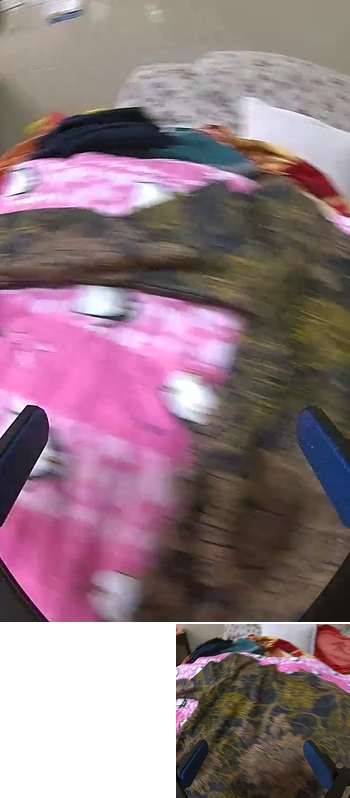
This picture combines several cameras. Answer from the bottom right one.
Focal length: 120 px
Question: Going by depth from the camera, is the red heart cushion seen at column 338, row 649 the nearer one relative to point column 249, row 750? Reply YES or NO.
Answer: NO

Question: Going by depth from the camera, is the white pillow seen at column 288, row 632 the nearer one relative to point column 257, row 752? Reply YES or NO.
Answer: NO

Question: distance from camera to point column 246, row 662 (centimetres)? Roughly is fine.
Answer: 33

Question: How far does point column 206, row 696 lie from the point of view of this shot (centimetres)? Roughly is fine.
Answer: 27

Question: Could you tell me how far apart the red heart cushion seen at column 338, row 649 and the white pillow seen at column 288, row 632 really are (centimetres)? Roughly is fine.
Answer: 36

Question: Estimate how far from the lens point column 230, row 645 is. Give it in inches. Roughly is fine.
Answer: 25

